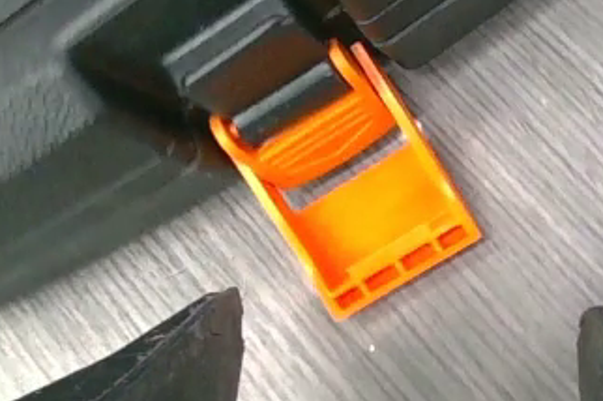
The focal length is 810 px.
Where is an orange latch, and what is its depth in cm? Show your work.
Position in the image: (386, 225)
Edge pixels: (276, 222), (421, 132)
Apparent span = √((421 - 276)² + (222 - 132)²) = 171 px
Real span ≈ 3.6 cm
Distance = focal length × real span / apparent span = 810 × 3.6 / 171 = 17.1 cm
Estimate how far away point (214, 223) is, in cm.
19.5
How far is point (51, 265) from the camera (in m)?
0.182
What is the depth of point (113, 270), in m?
0.200
